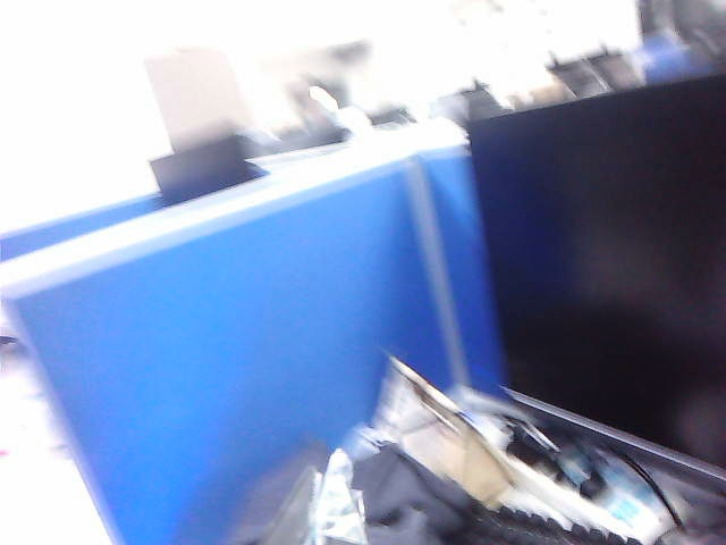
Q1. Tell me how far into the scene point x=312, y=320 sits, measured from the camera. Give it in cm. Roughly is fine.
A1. It's about 75 centimetres away.

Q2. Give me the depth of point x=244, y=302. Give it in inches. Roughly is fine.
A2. Maybe 27 inches.

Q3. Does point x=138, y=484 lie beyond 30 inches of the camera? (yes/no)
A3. No.

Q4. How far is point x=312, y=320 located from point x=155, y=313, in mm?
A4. It comes to 221 millimetres.

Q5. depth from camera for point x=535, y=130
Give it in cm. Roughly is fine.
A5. Looks like 50 centimetres.

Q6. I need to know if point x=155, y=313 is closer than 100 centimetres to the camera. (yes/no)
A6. Yes.

